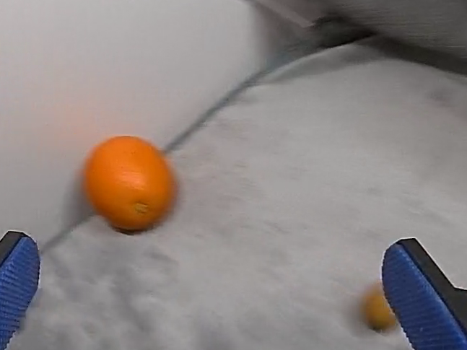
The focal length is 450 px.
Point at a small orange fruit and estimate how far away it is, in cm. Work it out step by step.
Position in the image: (130, 183)
Edges: (94, 148), (163, 217)
Size in pixels = sqrt((163 - 94)^2 + (217 - 148)^2) = 98 px
Actual size: about 6.8 cm
Depth = focal length * actual size / size in pixels = 450 * 6.8 / 98 = 31.2 cm
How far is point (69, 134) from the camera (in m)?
0.330
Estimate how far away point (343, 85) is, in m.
0.329
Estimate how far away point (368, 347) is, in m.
0.191
